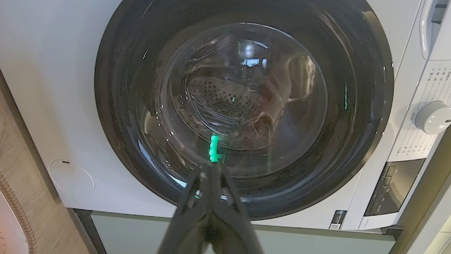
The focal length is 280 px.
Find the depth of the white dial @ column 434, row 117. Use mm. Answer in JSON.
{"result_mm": 429}
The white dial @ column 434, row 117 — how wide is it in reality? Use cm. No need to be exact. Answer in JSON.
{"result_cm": 5}
